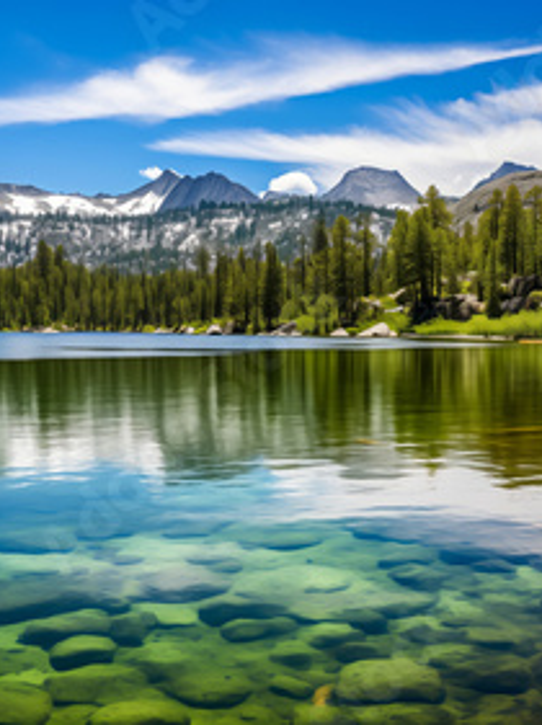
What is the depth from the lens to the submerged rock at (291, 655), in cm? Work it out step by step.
Opposite edges: (272, 647), (314, 661)
True span across the view ≈ 30.3 cm
Span in the image = √((314 - 272)² + (661 - 647)²) = 44 px
Focal length ≈ 730 px
Depth = focal length × true span / span in the image = 730 × 30.3 / 44 = 502.7 cm
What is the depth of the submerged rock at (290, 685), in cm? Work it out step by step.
Opposite edges: (268, 681), (313, 691)
True span across the view ≈ 29.0 cm
Span in the image = √((313 - 268)² + (691 - 681)²) = 46 px
Depth = focal length × true span / span in the image = 730 × 29.0 / 46 = 460.2 cm
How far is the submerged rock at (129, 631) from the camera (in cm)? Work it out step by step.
Opposite edges: (109, 627), (155, 627)
True span across the view ≈ 35.0 cm
Span in the image = 155 - 109 = 46 px
Depth = focal length × true span / span in the image = 730 × 35.0 / 46 = 555.4 cm
